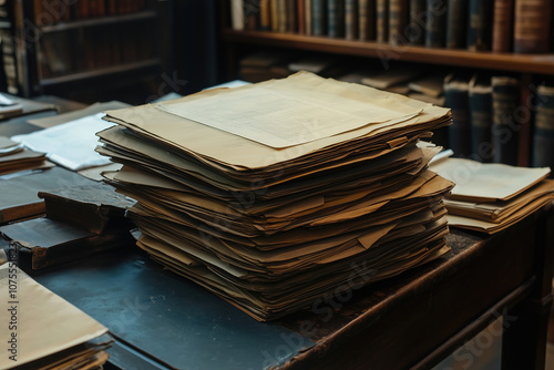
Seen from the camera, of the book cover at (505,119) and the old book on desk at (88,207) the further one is the book cover.
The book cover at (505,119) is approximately 5 centimetres in width.
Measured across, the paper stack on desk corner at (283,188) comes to 32 centimetres.
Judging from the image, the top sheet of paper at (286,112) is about 36 centimetres long.
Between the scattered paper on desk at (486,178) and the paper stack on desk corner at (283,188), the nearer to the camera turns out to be the paper stack on desk corner.
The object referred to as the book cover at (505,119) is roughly 21 centimetres long.
